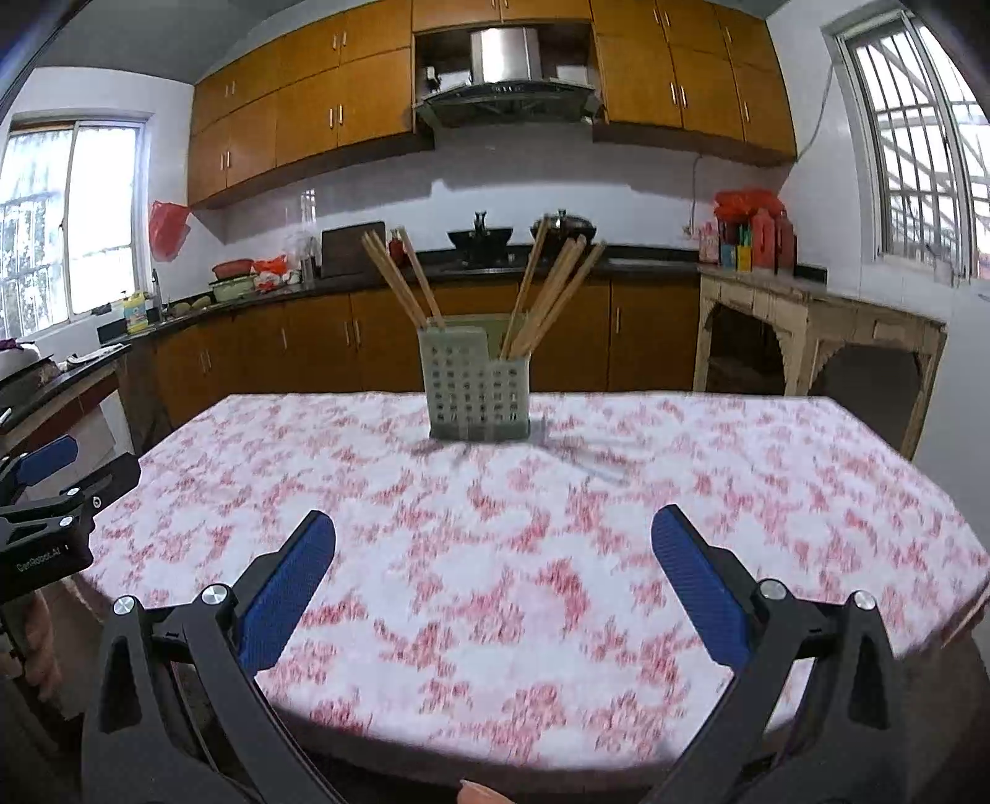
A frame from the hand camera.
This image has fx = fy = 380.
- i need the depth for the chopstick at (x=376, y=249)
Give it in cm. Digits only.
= 38.0
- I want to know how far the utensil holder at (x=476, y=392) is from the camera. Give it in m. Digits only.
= 0.455
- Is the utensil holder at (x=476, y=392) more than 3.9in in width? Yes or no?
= yes
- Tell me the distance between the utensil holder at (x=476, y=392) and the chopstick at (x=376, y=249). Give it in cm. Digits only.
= 20.2
